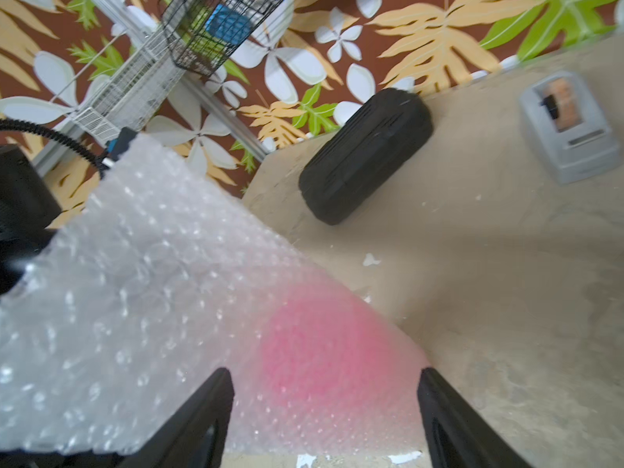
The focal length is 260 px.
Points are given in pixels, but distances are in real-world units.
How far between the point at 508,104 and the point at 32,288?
50.7 cm

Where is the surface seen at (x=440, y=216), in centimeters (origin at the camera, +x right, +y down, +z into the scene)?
(17.8, -2.3, 35.5)

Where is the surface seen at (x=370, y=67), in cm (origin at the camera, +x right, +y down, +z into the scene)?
(12.2, -32.4, 54.1)

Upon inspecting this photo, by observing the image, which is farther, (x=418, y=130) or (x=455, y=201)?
(x=418, y=130)

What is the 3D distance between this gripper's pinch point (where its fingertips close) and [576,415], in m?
0.236

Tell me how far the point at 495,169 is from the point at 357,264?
22.3 cm

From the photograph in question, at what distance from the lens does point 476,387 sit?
0.241m

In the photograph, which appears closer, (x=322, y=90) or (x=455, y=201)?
(x=455, y=201)

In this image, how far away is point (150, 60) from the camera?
2.320ft

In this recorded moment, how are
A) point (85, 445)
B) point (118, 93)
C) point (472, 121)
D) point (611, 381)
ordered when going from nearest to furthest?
point (85, 445) < point (611, 381) < point (472, 121) < point (118, 93)

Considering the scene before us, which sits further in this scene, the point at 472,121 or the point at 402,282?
the point at 472,121

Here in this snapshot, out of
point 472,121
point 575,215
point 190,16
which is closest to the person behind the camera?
point 575,215

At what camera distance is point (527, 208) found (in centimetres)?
28.6

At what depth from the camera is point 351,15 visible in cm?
47.4

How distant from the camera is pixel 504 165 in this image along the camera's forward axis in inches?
12.96

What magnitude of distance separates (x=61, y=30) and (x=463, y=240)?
93.5 cm

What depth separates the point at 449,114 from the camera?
438mm

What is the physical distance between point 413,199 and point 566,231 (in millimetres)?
182

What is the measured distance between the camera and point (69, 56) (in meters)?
0.638

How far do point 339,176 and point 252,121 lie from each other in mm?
550

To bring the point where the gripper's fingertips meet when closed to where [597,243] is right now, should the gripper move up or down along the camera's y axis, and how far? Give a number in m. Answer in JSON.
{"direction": "up", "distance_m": 0.042}

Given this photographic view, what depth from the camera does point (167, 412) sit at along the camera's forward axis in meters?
0.110

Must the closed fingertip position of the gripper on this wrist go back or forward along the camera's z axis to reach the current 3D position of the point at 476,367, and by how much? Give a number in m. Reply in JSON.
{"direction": "forward", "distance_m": 0.153}

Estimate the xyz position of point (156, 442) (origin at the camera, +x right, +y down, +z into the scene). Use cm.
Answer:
(-3.7, 4.6, 6.4)

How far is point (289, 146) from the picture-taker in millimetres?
825

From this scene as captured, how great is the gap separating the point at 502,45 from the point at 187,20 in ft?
2.143

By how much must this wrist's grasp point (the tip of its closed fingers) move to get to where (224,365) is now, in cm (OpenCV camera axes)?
(-4.2, 0.2, 1.8)
